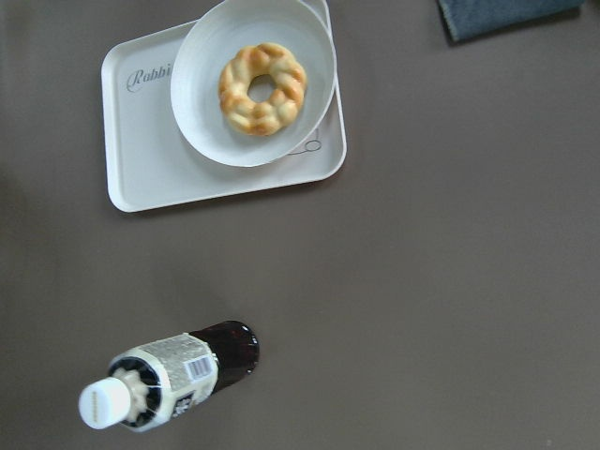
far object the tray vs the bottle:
tray
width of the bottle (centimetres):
6.0
